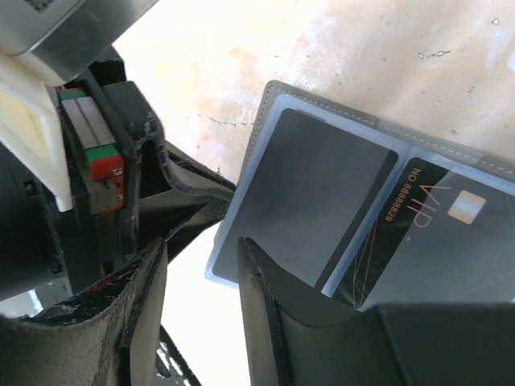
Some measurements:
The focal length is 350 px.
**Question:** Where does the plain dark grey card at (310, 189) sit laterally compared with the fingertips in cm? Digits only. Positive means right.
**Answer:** 4.8

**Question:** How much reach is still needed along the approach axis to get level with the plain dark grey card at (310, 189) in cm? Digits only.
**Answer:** 2.3

